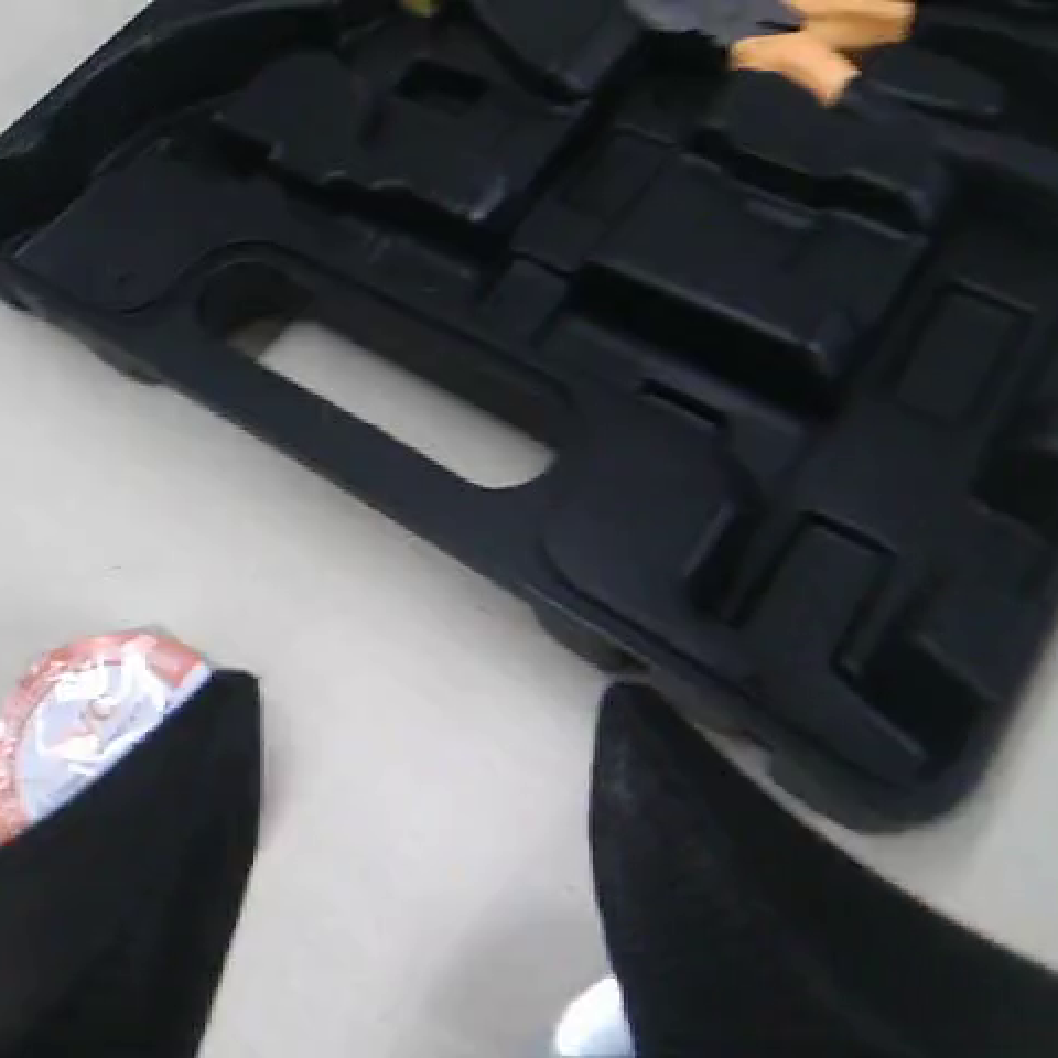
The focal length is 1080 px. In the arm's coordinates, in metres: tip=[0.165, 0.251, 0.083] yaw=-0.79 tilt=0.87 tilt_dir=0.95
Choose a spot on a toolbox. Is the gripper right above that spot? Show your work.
Toolbox: pixel (796, 331)
Spot straight below the gripper: (496, 914)
Gap right in the image ≈ 0.070 m
Gap up in the image ≈ 0.116 m
Image right, in the arm's axes = (cos(yaw), sin(yaw)) = (cos(-0.79), sin(-0.79)) = (0.704, -0.710)
Image up, in the arm's axes = (-sin(yaw), cos(yaw)) = (0.710, 0.704)
Move = gap right × image right + gap up × image up = 0.070 × (0.704, -0.710) + 0.116 × (0.710, 0.704) = (0.132, 0.032) m
Goal = tip + move = (0.165, 0.251) + (0.132, 0.032) = (0.297, 0.283) m
Length of the move = √(0.132² + 0.032²) = 0.136 m
Lined up (within 0.02 m)? 0.136 ≥ 0.02, so no
